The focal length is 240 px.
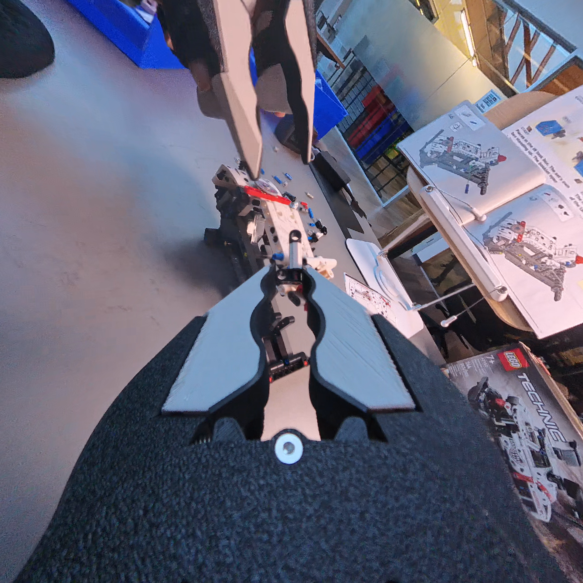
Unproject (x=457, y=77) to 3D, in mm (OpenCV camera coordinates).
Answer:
(2297, -2957, 3386)

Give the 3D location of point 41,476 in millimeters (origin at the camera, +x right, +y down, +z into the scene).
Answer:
(-118, 88, 116)

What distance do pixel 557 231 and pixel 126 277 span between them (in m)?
0.532

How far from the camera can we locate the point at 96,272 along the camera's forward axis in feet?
0.572

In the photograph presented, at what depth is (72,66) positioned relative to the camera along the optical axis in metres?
0.253

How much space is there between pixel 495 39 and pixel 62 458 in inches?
212.62

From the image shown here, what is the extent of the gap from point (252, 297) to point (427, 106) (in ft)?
16.276

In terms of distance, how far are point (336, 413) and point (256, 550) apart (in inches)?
1.47

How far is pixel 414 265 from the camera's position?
3.519m

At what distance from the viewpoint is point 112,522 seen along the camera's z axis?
42 millimetres

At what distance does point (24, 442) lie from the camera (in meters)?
0.118

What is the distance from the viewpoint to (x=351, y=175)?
368.5 cm

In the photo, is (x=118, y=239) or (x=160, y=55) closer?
(x=118, y=239)

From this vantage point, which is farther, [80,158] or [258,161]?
[80,158]

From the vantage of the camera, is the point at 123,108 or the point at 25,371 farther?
the point at 123,108

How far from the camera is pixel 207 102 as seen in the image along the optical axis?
182mm

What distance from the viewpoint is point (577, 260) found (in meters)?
0.336

